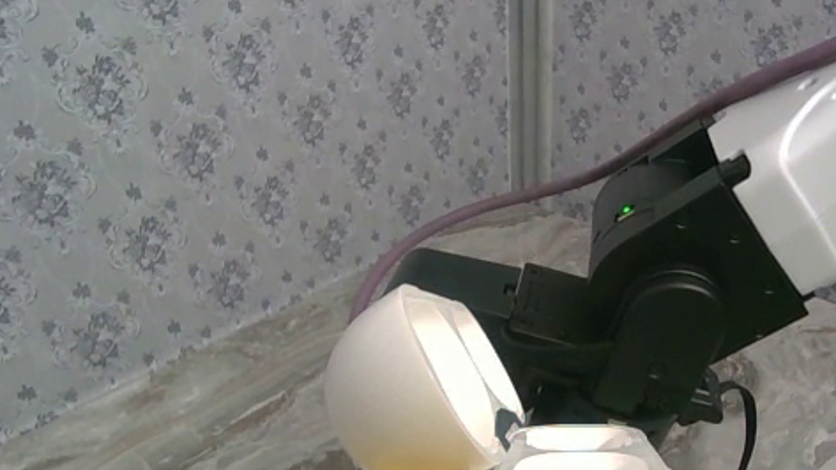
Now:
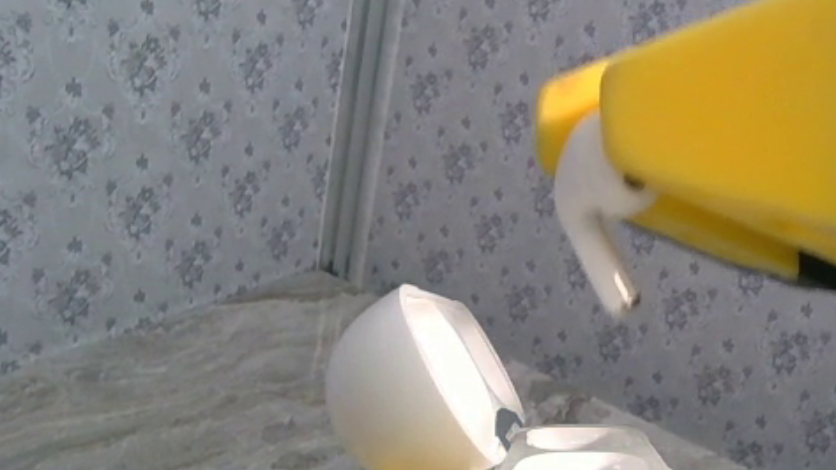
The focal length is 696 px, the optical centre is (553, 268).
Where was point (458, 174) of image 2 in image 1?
[624, 92]
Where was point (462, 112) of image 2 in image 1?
[619, 33]
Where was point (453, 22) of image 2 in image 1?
out of view
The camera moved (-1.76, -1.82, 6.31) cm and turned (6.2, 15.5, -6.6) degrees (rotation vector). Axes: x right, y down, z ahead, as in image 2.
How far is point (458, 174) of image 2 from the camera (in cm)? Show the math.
In image 1: (624, 92)
Lens distortion: small
Corrected for the turn = (624, 92) rotated by (-6.2, -15.5, 6.6) degrees = (450, 168)
Shift in x = 450 - 458 = -8 px, too small to triangulate
Depth ≈ 80.2 cm
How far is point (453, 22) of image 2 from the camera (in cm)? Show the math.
In image 1: out of view, so can't triangulate
Depth ≈ 76.1 cm
